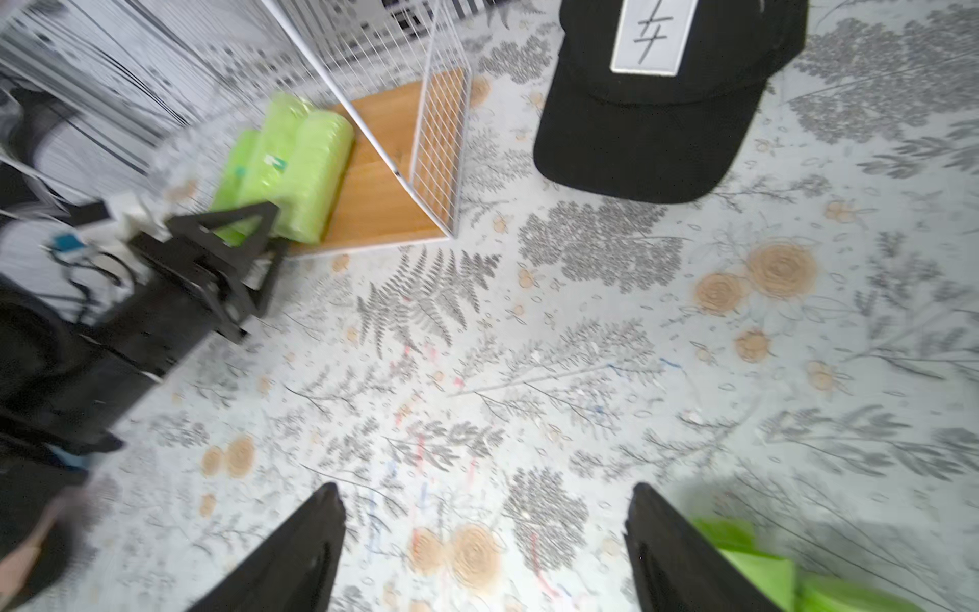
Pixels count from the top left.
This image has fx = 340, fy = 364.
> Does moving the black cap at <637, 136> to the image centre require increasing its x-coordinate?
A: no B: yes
A
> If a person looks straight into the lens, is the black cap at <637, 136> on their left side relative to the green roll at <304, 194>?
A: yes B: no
A
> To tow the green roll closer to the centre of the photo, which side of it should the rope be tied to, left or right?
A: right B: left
A
